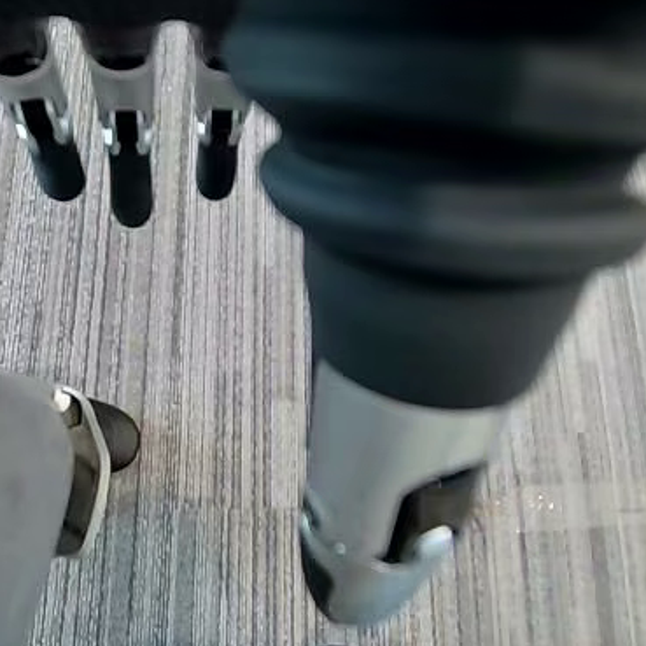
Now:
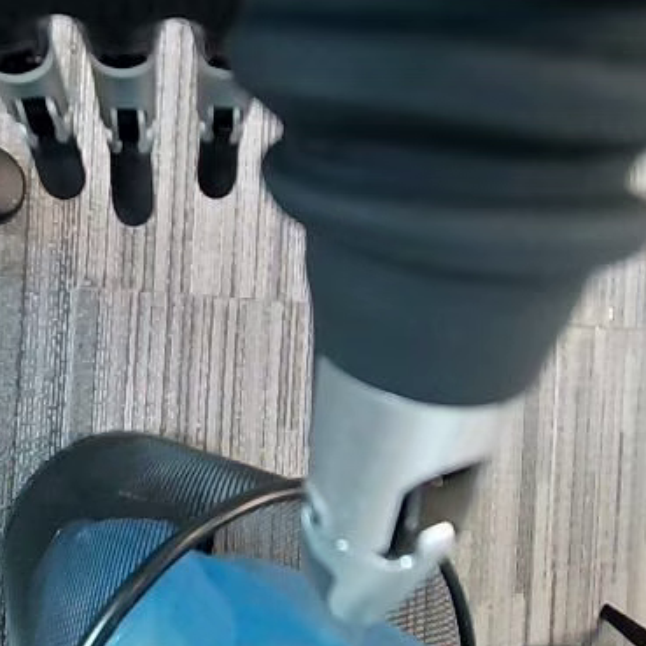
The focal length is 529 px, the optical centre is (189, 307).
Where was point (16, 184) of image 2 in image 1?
[133, 426]
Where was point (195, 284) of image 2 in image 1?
[278, 498]
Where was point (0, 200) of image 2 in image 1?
[121, 441]
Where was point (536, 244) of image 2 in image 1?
on the gripper
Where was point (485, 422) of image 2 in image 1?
on the gripper
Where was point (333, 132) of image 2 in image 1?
on the gripper
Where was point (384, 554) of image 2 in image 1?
on the gripper
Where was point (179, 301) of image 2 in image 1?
[265, 516]
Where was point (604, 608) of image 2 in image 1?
out of view
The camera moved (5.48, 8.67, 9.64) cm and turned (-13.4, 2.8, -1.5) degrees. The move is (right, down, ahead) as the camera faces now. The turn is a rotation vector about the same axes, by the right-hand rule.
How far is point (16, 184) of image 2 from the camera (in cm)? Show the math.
In image 1: (133, 426)
Lens distortion: small
Corrected for the turn = (133, 426) rotated by (13.4, -2.8, 1.5) degrees = (107, 299)
Shift in y = 299 − 184 = 115 px
Pixels from centre = 299 − 307 = -8 px
Depth = (focal length × move down − pixels from centre × move ahead) ÷ shift = (529 × 8.67 − (-8) × 9.64) ÷ 115 = (4586.43 − (-77.12)) ÷ 115 = 4663.55 ÷ 115 = 40.6 cm
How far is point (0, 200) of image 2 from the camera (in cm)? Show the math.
In image 1: (121, 441)
Lens distortion: small
Corrected for the turn = (121, 441) rotated by (13.4, -2.8, 1.5) degrees = (95, 313)
Shift in y = 313 − 200 = 113 px
Pixels from centre = 313 − 307 = 6 px
Depth = (focal length × move down − pixels from centre × move ahead) ÷ shift = (529 × 8.67 − 6 × 9.64) ÷ 113 = (4586.43 − 57.84) ÷ 113 = 4528.59 ÷ 113 = 40.1 cm
